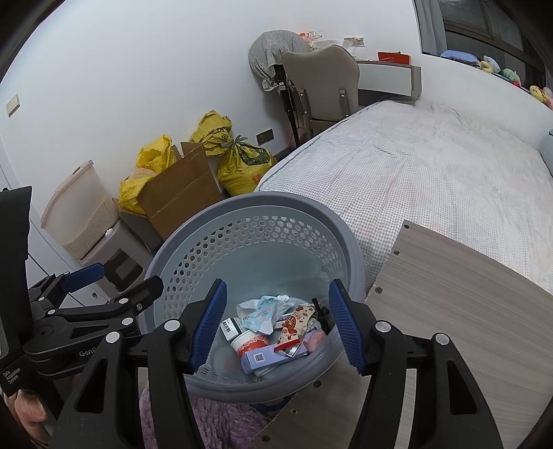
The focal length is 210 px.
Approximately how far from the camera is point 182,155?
1.091m

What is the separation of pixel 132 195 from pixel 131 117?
0.495m

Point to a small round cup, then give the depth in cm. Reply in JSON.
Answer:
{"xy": [251, 340], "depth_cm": 34.7}

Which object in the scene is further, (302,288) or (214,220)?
(302,288)

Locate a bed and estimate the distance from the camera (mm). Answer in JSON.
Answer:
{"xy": [432, 166], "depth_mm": 472}

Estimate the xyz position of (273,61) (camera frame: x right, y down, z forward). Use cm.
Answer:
(-2.2, -104.2, 95.5)

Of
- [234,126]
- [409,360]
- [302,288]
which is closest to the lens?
[409,360]

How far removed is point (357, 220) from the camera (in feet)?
1.326

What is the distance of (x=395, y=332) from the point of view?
0.069 meters

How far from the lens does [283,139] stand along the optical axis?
164.9 centimetres

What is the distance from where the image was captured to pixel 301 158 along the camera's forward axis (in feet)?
2.025

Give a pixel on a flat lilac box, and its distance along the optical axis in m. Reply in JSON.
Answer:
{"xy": [266, 359], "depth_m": 0.288}

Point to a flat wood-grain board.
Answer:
(460, 311)

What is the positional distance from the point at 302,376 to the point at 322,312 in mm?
238

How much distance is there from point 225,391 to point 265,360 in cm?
17.1

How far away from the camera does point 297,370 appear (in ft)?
0.445

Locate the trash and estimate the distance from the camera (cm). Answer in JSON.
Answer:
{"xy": [268, 332], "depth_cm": 33.3}

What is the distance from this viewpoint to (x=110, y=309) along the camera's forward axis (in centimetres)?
9.2

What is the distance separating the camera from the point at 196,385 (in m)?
0.137

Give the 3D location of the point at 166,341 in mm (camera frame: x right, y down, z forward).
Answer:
(-41, 39, 63)

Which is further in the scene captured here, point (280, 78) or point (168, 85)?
point (280, 78)

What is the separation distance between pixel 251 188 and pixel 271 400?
3.900 ft
